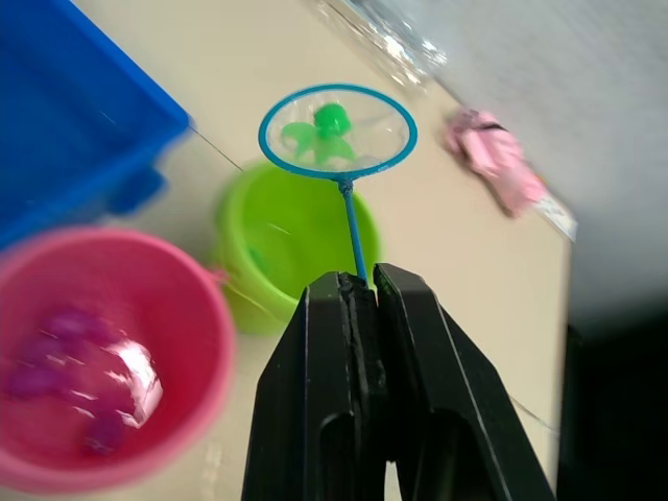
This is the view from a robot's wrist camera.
(1) At what distance from the camera does the point at (389,68) appear?
Solution: 57.1 cm
(2) At what distance from the camera does the point at (129,242) appear?
Solution: 20.3 cm
(3) At what distance from the camera does the point at (189,311) appear?
Solution: 22.4 cm
(4) At what distance from the camera does the point at (482,198) appear?
Solution: 55.6 cm
(5) At what distance from the camera does the point at (554,228) appear?
Solution: 62.4 cm
